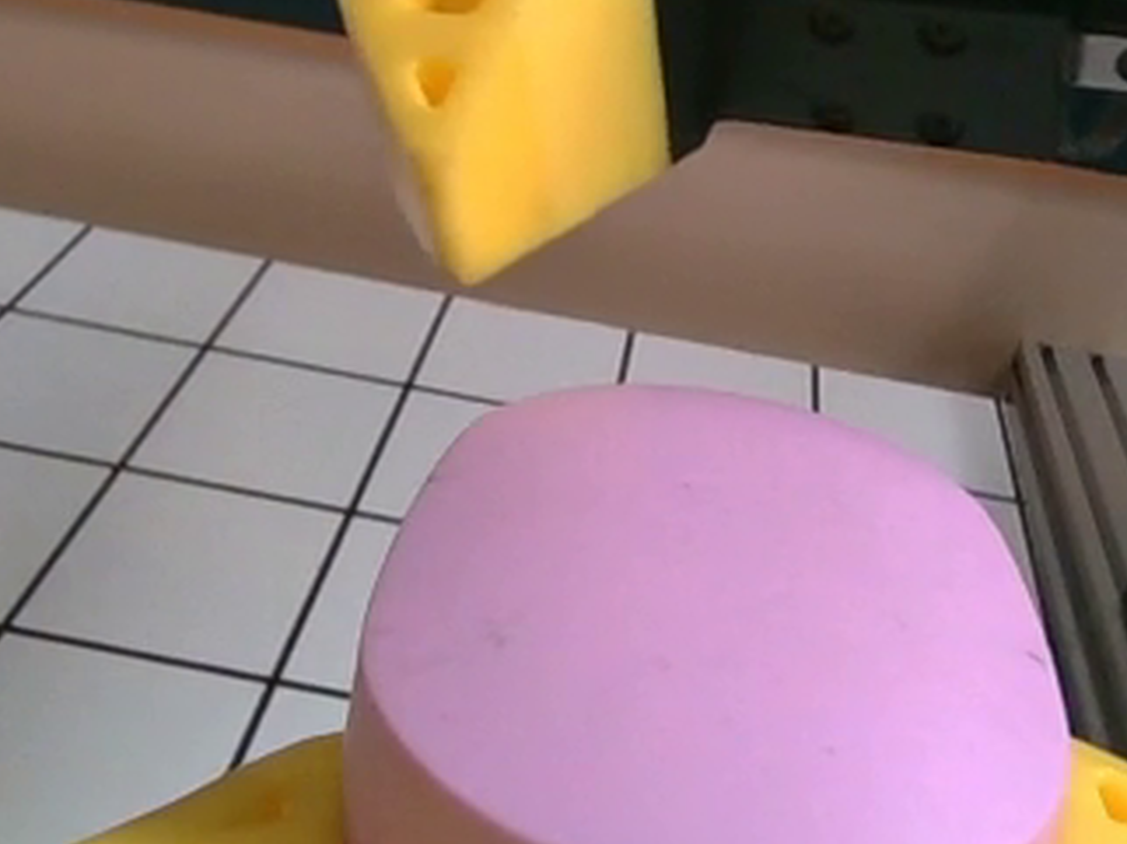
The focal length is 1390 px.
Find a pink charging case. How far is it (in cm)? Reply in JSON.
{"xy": [708, 751], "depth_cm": 6.5}
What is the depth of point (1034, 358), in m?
0.797
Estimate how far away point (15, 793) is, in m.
0.439
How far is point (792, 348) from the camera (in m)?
0.824
